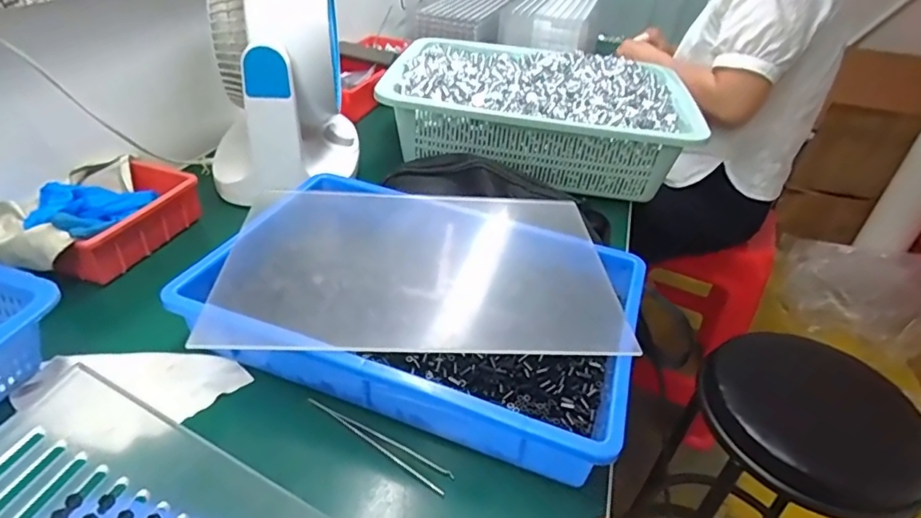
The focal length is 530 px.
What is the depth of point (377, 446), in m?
0.40
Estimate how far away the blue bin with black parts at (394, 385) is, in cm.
49.1
